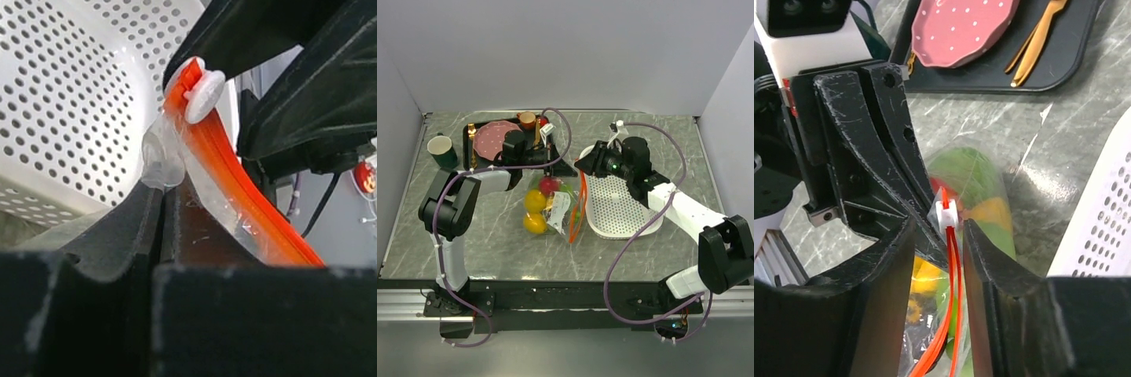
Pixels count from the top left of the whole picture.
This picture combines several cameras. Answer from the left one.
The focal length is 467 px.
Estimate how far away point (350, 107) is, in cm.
14.6
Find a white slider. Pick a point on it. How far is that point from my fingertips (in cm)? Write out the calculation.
Where the fingertips would meet: pixel (169, 175), depth ~ 14.9 cm
White slider: pixel (203, 91), depth ~ 13.5 cm
Ahead = object depth - fingertip depth = 13.5 - 14.9 = -1.4 cm
Right of the fingertips ~ 1.0 cm
Down from the fingertips ~ -2.6 cm
Straight-line distance = sqrt(ahead**2 + right**2 + down**2) = sqrt((-1.4)**2 + 1.0**2 + (-2.6)**2) = 3.1 cm
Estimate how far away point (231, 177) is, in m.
0.150
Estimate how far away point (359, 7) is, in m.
0.117
